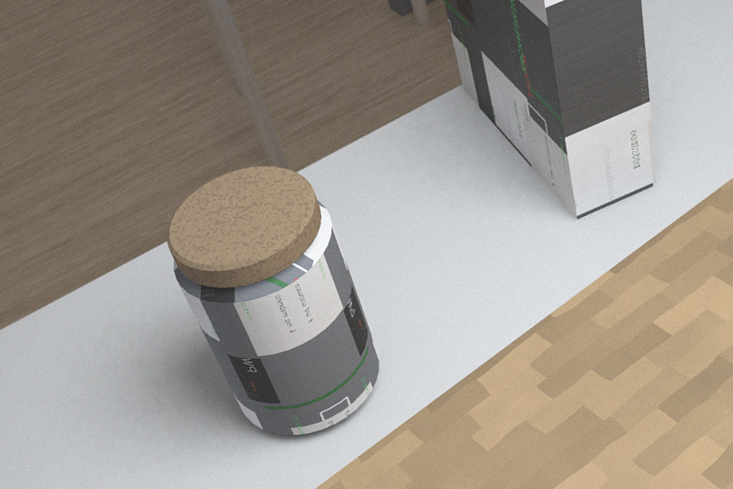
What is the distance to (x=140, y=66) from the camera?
2.273 m

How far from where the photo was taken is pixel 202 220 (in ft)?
1.713

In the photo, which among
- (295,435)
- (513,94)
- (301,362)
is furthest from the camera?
(513,94)

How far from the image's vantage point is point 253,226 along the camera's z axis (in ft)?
1.669

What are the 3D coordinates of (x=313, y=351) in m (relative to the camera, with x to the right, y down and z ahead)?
(-0.026, 0.053, 0.532)

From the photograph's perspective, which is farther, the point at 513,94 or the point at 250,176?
the point at 513,94

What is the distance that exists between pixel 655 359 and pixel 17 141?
1.845 meters

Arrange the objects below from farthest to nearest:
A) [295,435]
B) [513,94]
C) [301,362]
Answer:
1. [513,94]
2. [295,435]
3. [301,362]

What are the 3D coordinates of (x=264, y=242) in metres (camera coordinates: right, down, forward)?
(-0.047, -0.001, 0.498)

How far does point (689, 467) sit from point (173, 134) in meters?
1.658

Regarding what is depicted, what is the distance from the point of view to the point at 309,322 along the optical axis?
1.709 feet

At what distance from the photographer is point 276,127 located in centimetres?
197.5

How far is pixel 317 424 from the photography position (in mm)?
563

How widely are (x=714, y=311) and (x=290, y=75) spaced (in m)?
1.610

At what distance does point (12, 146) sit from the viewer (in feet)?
7.079

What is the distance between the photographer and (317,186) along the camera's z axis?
73.3 centimetres

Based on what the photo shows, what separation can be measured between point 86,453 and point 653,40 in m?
0.476

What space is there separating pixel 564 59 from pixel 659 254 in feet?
0.410

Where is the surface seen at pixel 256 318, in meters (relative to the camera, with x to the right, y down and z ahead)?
(-0.052, 0.035, 0.509)

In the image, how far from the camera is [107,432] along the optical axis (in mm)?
611

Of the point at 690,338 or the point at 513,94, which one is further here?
the point at 513,94

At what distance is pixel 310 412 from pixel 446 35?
1.600 meters
